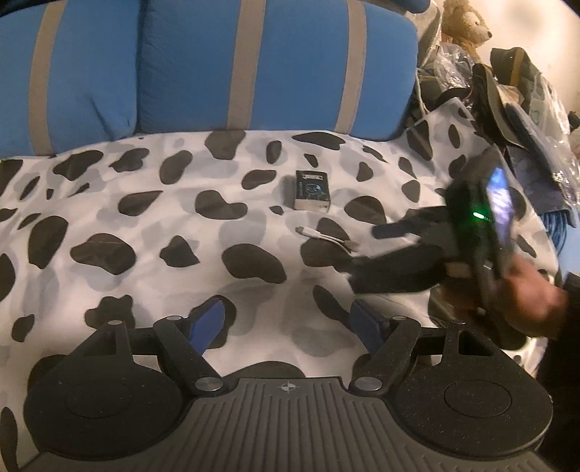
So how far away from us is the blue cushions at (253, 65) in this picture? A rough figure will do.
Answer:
16 inches
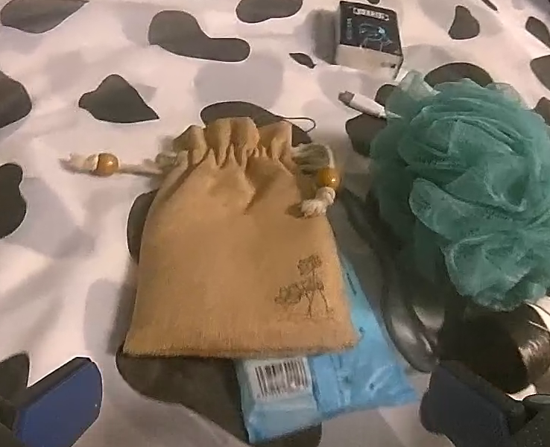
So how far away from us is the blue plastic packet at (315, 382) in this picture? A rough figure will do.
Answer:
9 inches
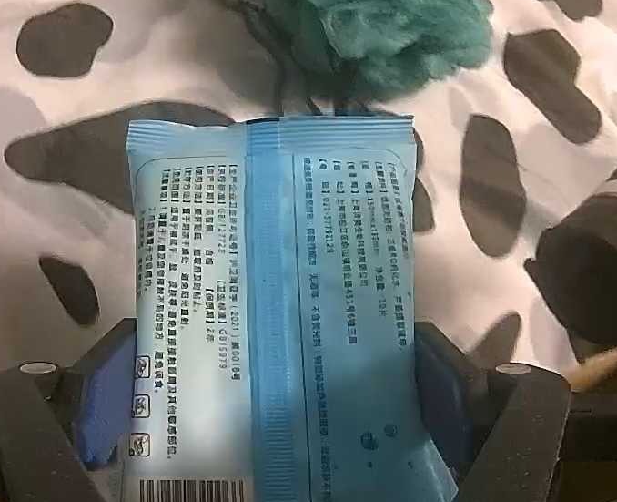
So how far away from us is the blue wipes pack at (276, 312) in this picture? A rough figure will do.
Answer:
6 inches
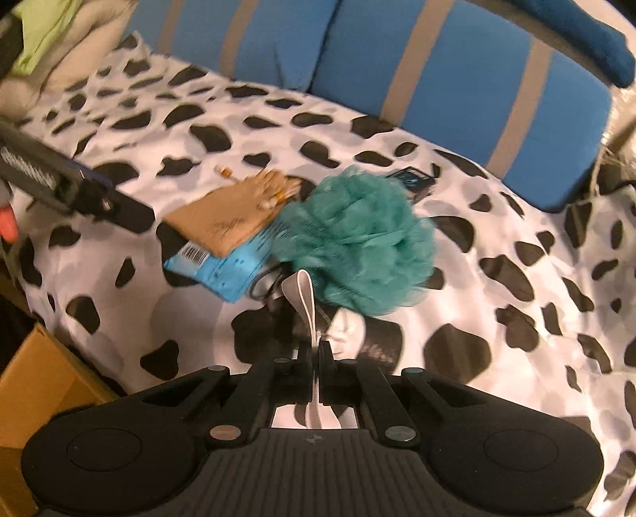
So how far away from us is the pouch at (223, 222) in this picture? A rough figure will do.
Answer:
10 inches
